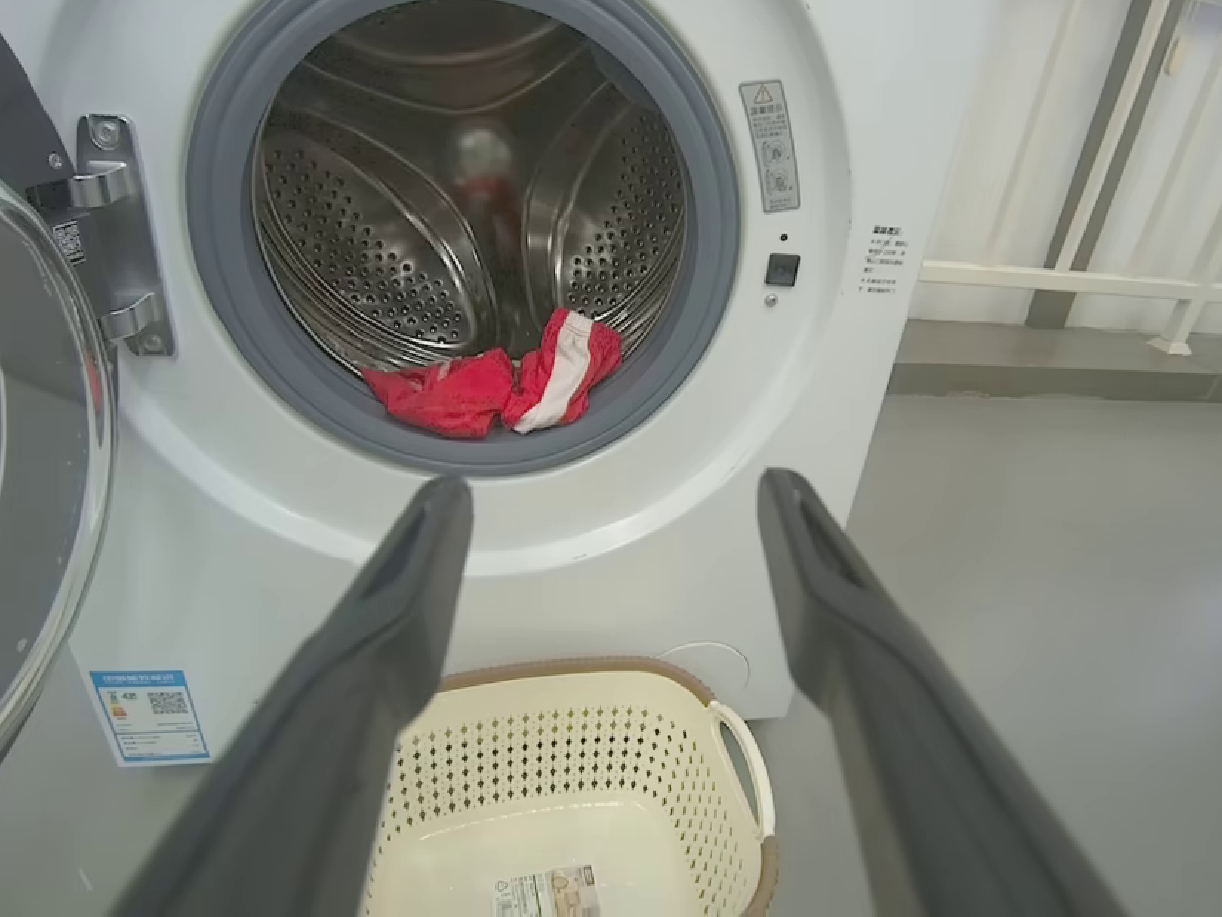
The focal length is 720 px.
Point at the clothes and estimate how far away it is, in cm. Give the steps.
Pixel: (496, 384)
Endpoints: (386, 409), (513, 388)
Apparent size = √((513 − 386)² + (409 − 388)²) = 129 px
Actual size ≈ 9.2 cm
Distance from the camera = focal length × actual size ÷ apparent size = 720 × 9.2 ÷ 129 = 51.3 cm
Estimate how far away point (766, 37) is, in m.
0.416
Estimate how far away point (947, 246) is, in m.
1.552
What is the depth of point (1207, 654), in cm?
87.8
